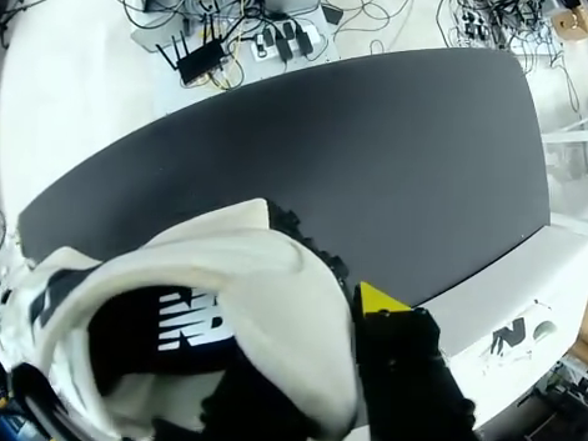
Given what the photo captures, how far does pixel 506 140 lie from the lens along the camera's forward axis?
1.120 ft

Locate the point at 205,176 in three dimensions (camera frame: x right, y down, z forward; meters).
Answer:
(-0.124, -0.057, 0.346)

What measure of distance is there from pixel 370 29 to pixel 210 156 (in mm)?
1117

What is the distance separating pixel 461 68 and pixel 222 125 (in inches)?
15.47

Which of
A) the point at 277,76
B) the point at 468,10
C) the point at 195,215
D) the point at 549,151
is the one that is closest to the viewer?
the point at 277,76

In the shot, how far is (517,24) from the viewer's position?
802 mm

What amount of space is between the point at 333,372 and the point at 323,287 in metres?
0.033

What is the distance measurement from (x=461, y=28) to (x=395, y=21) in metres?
0.426

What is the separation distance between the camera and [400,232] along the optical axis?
0.367 metres

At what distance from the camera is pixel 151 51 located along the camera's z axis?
0.830 metres

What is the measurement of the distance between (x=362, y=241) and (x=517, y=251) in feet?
1.050

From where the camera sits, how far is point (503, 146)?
343 mm

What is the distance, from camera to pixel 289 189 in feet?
1.152

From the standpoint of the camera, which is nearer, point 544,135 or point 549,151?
point 544,135

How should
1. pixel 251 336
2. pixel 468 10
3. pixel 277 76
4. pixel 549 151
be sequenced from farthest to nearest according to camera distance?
pixel 549 151 > pixel 468 10 > pixel 277 76 > pixel 251 336

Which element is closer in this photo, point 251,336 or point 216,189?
point 251,336

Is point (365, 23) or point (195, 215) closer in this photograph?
point (195, 215)

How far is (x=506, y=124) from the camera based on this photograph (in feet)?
1.100

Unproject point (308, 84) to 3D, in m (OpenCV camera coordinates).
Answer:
(0.016, -0.184, 0.324)

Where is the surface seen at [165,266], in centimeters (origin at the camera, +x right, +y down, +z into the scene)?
(-4.9, 1.8, 9.1)

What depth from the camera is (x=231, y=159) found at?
0.342 metres

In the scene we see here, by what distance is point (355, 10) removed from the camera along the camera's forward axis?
939mm

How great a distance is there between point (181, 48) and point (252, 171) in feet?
2.964
